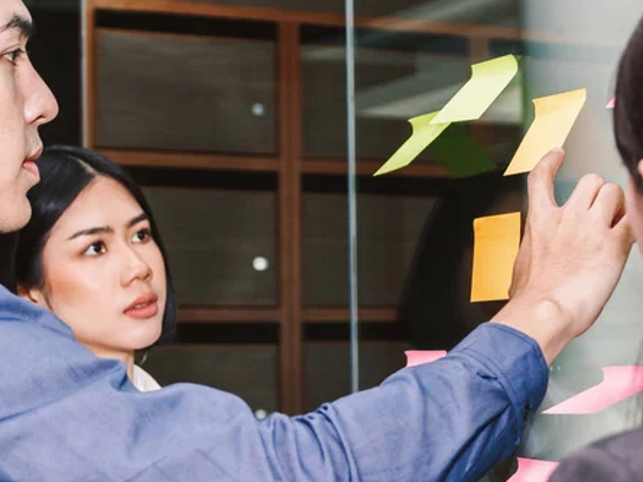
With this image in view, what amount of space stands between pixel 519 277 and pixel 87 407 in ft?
1.20

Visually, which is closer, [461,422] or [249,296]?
[461,422]

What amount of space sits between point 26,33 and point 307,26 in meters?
1.49

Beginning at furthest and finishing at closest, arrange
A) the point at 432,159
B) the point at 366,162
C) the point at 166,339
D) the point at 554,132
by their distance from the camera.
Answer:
the point at 166,339 → the point at 366,162 → the point at 432,159 → the point at 554,132

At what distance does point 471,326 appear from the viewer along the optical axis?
3.70 ft

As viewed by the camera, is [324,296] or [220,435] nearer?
[220,435]

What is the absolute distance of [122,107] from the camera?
7.63 ft

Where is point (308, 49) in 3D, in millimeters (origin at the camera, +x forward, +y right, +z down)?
(2424, -30, -440)

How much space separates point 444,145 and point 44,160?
3.02 ft

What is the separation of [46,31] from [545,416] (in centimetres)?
156

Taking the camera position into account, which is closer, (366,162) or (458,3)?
(458,3)

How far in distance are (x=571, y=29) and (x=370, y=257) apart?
692 millimetres

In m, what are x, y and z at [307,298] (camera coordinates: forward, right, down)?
(2.36, -0.03, 0.13)

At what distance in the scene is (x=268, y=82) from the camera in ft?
7.89

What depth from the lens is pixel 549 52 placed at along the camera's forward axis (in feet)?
3.27

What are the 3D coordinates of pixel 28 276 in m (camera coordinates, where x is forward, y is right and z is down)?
(1.81, -0.50, 0.06)

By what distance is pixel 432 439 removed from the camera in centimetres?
77

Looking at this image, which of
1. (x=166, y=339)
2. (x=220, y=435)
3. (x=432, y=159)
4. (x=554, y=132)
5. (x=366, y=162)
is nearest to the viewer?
(x=220, y=435)

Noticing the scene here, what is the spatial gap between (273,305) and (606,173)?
151 centimetres

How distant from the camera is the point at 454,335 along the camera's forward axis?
3.88 ft

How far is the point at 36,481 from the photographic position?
2.50 ft

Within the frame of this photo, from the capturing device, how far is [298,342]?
92.7 inches

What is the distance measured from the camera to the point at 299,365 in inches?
93.1
